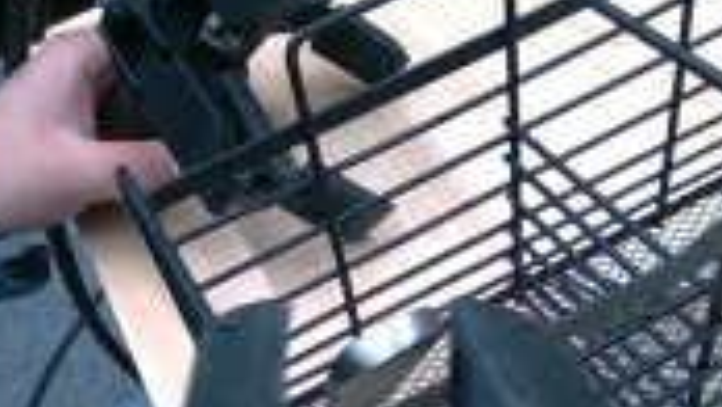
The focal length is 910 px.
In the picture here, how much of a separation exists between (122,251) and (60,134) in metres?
0.057

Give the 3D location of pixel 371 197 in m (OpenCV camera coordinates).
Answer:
(0.003, -0.002, 0.339)

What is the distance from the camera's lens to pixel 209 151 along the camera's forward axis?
31.9 centimetres

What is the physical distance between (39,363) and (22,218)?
3.103 ft

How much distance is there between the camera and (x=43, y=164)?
0.344 metres

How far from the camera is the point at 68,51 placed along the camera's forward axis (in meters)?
0.357

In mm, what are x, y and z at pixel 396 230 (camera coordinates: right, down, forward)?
(14, 11, 368)

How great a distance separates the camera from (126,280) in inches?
14.36

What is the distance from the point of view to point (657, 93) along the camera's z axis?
0.397m

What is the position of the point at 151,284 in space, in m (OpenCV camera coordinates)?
(-0.086, 0.033, 0.362)

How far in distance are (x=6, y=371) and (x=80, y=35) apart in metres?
0.980

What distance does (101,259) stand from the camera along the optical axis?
0.375 m

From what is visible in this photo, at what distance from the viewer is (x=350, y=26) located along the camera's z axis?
40.5cm

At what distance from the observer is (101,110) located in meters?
0.367

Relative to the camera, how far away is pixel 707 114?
0.381 metres
